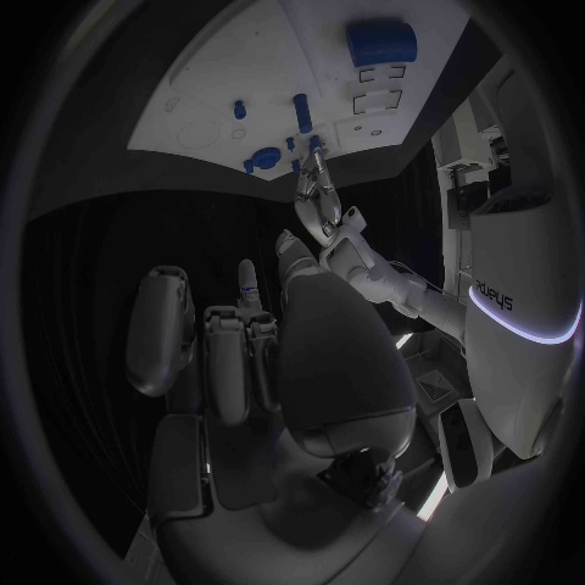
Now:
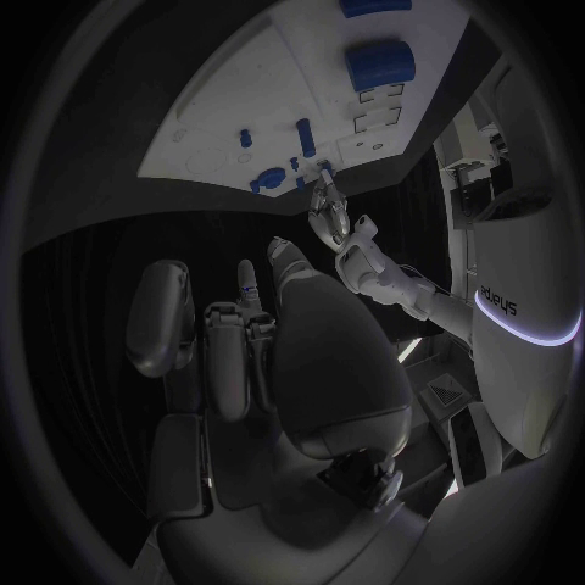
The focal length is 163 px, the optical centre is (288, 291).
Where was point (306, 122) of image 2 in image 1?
[303, 98]
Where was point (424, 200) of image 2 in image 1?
[420, 197]
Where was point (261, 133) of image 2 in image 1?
[256, 106]
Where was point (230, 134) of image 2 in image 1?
[225, 105]
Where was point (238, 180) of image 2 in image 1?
[231, 159]
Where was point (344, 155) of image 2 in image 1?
[341, 139]
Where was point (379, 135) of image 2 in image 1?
[378, 121]
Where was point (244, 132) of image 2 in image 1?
[238, 103]
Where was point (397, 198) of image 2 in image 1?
[393, 192]
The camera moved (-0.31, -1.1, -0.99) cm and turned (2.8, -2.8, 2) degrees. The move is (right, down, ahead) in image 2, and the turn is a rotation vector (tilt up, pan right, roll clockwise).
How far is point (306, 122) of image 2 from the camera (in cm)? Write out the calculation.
In image 1: (303, 98)
Lens distortion: too large to triangulate
Estimated depth ≈ 15.9 cm
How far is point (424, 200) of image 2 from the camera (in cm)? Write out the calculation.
In image 1: (420, 197)
Lens distortion: too large to triangulate
Estimated depth ≈ 102.3 cm
